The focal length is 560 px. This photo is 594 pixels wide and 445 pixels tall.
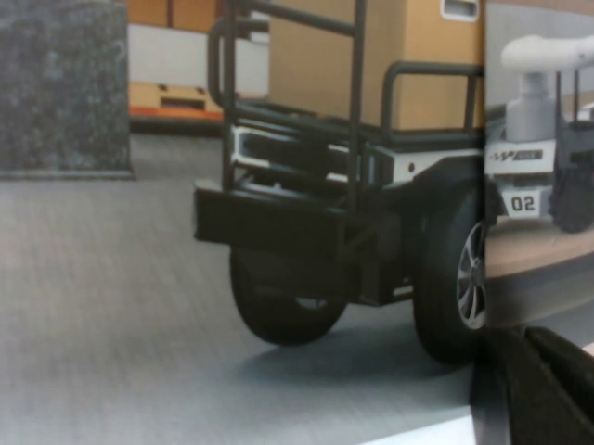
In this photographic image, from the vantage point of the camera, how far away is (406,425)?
0.402ft

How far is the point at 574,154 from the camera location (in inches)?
5.06

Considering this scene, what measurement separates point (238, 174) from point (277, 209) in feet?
0.033

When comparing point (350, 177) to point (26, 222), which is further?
point (350, 177)

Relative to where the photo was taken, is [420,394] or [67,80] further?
[420,394]

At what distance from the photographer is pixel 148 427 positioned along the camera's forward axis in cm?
10.0

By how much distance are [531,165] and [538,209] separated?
1.0cm

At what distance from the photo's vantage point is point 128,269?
9.5 centimetres

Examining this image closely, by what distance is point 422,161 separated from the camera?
0.384ft

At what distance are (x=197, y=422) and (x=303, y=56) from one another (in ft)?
0.231

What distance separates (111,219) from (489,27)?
8.6cm

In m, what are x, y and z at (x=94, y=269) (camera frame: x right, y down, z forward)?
(-0.033, 0.007, 0.093)

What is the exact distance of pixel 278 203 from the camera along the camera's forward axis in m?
0.105

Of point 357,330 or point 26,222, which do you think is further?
point 357,330

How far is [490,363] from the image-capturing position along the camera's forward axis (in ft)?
0.337

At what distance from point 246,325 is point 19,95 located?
54 mm

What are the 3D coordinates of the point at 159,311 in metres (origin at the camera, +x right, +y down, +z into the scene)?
(-0.023, 0.014, 0.098)

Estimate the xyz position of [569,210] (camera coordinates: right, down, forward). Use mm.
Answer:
(64, -4, 130)

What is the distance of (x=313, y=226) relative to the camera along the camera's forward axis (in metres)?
0.108

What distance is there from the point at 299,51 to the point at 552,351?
0.070m

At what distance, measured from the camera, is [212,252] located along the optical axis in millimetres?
100
